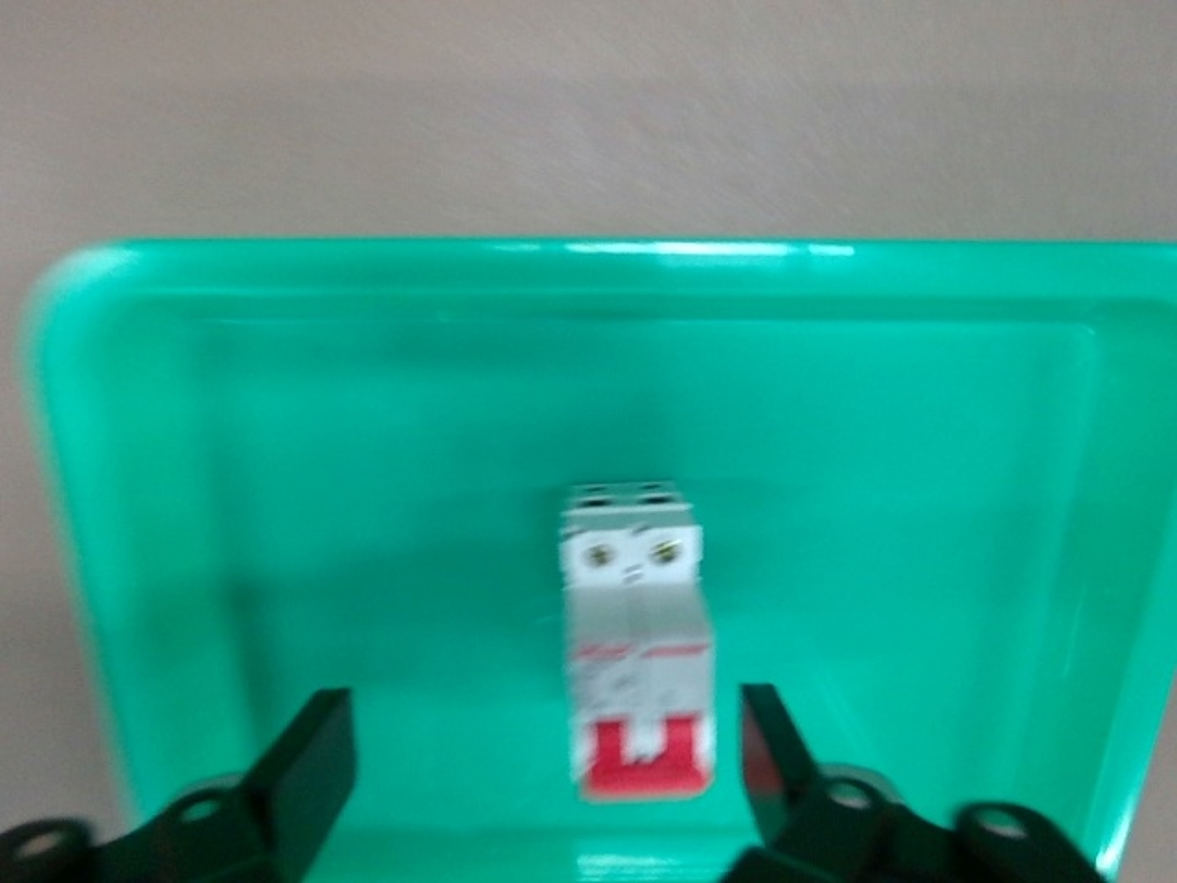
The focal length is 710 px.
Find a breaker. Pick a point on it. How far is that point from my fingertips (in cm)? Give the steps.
Where the fingertips would meet: at (546, 703), depth ≈ 16.4 cm
Breaker: at (635, 635), depth ≈ 17.6 cm
Forward = object depth − fingertip depth = 17.6 − 16.4 = 1.2 cm
Right of the fingertips ≈ 2.1 cm
Down from the fingertips ≈ -1.3 cm
Total distance = √(forward² + right² + down²) = √(1.2² + 2.1² + (-1.3)²) = 2.7 cm
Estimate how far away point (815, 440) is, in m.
0.226
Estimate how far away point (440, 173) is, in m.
0.203
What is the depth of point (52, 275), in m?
0.210
